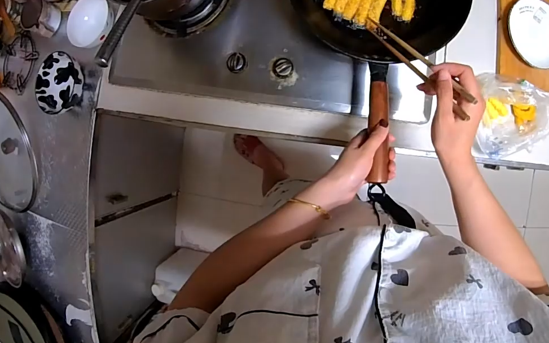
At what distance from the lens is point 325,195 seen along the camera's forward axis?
0.442m

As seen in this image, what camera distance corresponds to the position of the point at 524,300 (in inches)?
9.44

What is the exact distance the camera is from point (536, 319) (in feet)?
0.699

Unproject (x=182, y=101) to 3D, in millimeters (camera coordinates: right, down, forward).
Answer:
(-192, -136, 685)

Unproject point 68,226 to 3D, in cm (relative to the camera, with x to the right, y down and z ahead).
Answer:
(-48.5, 14.0, 69.6)

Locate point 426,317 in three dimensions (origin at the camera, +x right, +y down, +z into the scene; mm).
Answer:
(112, 120, 239)

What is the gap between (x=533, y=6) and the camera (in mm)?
549

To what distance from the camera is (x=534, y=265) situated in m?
0.321

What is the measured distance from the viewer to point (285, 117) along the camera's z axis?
2.155 feet

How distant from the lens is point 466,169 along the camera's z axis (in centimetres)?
37.6

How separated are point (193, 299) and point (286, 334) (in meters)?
0.172

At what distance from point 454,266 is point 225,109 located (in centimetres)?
50.5

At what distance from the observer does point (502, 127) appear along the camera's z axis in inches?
23.84

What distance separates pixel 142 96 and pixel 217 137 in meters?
1.068

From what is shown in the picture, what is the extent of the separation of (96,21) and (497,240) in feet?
2.833

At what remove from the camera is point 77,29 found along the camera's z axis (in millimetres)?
642
